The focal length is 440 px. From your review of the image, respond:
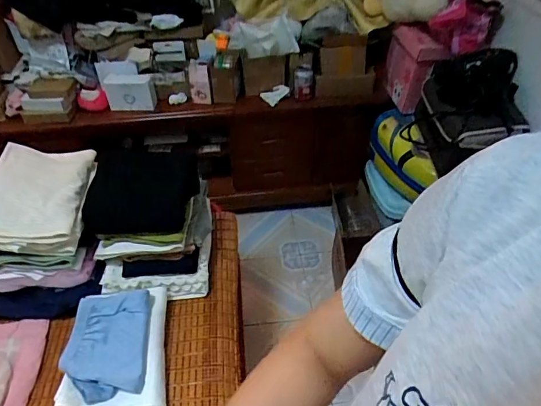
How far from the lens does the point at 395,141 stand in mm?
1433

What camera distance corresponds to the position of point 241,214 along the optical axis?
6.412 feet

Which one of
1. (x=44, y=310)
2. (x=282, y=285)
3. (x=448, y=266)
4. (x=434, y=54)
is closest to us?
(x=448, y=266)

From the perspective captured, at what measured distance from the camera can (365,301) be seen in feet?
1.05

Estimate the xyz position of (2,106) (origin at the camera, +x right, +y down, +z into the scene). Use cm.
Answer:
(-96.1, -34.4, 156.3)

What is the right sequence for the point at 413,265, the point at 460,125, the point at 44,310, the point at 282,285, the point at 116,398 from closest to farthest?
the point at 413,265, the point at 116,398, the point at 44,310, the point at 460,125, the point at 282,285

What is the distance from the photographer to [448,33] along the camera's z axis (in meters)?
1.30

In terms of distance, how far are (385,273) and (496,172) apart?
0.345 ft

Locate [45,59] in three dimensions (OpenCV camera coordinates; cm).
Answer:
(-83.4, -53.2, 161.9)

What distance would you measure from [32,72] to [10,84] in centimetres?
9.0

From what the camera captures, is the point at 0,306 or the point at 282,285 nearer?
the point at 0,306

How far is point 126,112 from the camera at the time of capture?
5.132 feet

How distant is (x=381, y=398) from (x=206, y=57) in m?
1.45

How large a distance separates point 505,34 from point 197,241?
1.02 m

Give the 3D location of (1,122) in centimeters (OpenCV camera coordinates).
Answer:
(-96.5, -28.7, 156.5)

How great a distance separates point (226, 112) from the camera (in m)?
1.61

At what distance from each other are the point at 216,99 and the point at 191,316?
2.887 ft

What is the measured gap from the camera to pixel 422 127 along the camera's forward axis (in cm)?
124.3

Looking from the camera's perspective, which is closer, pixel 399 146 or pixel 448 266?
pixel 448 266

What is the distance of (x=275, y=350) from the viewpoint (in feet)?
1.34

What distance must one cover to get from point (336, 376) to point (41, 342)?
0.81 m

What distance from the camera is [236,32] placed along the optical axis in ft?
5.13

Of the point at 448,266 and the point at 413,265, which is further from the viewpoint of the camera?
the point at 413,265
